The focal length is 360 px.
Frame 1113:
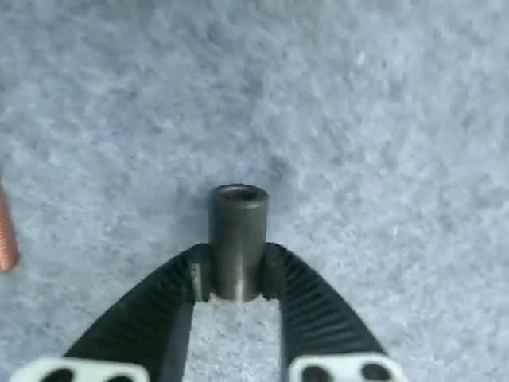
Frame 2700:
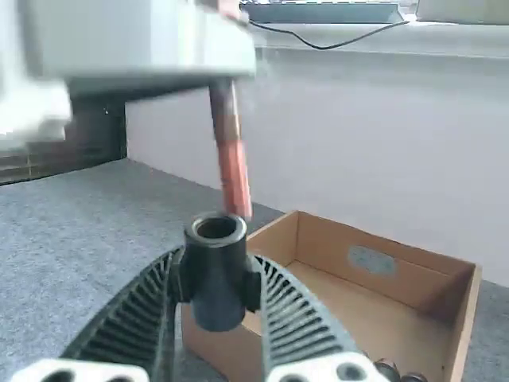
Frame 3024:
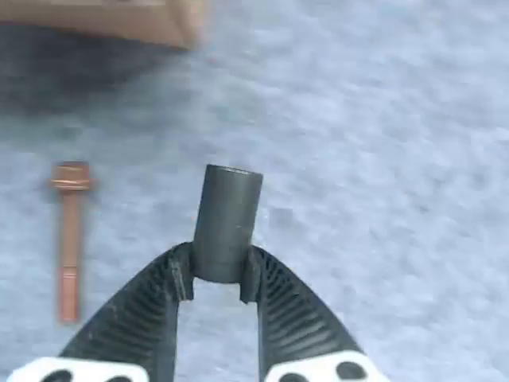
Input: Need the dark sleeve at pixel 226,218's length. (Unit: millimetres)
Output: Roughly 36 millimetres.
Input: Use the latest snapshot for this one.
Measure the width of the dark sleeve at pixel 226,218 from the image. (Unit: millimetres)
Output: 18 millimetres
